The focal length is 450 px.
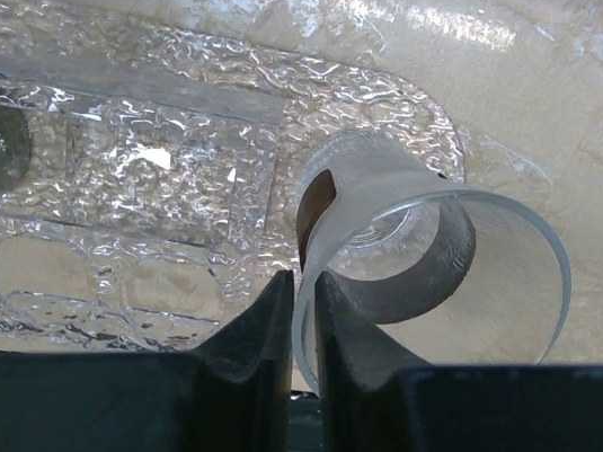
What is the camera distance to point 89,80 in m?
0.139

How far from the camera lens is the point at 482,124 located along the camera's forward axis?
0.731 ft

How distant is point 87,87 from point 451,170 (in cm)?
17.3

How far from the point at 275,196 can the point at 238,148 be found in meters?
0.091

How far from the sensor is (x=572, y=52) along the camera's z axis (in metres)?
0.212

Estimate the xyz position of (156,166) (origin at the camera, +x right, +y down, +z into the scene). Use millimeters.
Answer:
(-46, -19, 141)

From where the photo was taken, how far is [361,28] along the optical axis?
206 mm

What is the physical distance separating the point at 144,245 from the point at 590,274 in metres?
0.246

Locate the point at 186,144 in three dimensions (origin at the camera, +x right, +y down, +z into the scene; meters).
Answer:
(-0.036, -0.025, 0.138)

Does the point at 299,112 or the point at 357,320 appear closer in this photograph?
the point at 357,320

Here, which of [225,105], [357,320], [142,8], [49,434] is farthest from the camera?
[142,8]

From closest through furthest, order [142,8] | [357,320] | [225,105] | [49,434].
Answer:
[49,434] → [357,320] → [225,105] → [142,8]

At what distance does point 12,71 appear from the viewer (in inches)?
5.19

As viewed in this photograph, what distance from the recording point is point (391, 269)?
0.242 m

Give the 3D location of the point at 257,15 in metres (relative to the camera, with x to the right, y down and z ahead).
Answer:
(-0.020, -0.096, 0.203)

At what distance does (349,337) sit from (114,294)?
0.339ft

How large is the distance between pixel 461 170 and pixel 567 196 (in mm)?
63

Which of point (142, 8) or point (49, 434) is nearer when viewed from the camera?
point (49, 434)

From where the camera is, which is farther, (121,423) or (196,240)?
(196,240)

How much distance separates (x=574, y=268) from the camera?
9.94 inches

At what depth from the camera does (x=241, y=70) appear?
0.210 meters

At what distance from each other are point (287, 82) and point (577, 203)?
170 millimetres

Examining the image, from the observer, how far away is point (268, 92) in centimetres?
21.4
